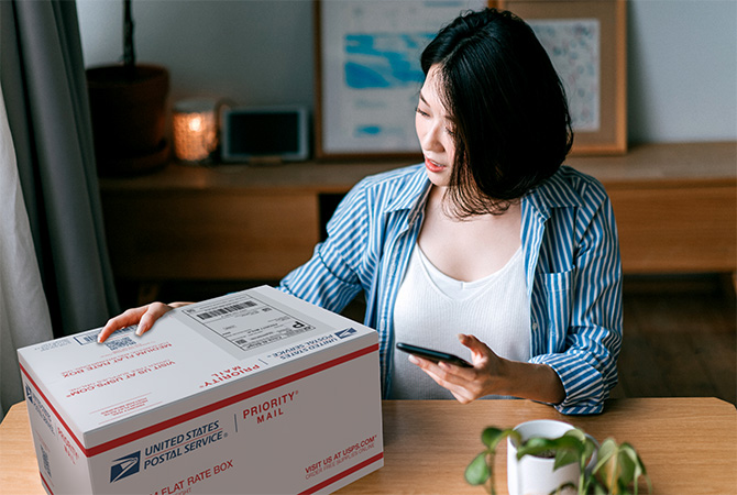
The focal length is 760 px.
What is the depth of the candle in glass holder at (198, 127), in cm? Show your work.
Edge pixels: (195, 98), (195, 163)
Physical span ~ 23.5 cm
Span in the image = 163 - 98 = 65 px
Depth = focal length * physical span / span in the image = 760 * 23.5 / 65 = 274.8 cm
